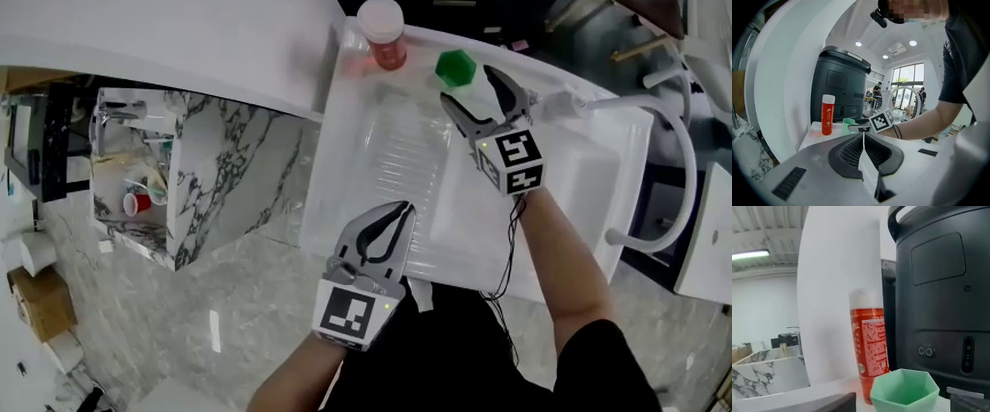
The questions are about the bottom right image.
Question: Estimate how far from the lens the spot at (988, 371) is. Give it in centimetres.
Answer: 14.1

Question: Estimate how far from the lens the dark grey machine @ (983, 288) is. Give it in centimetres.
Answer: 17.4

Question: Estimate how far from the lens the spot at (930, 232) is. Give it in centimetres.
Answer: 29.3

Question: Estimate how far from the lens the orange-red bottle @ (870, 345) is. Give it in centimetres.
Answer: 18.7

